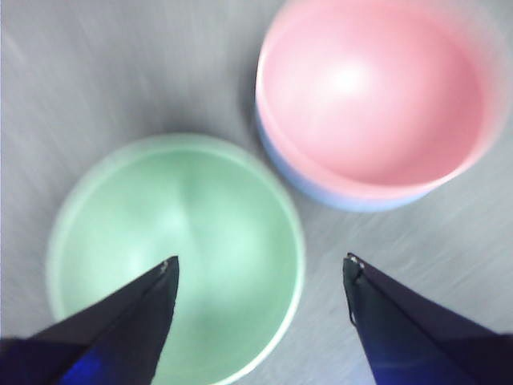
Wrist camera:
<question>Suppose two grippers wait at opposite side edges of the image. Which one, right or left, has the longer reach to the red bowl @ (373,93)?</question>
<answer>left</answer>
<question>Does the red bowl @ (373,93) appear somewhere other than left of the photo's centre?</question>
<answer>yes</answer>
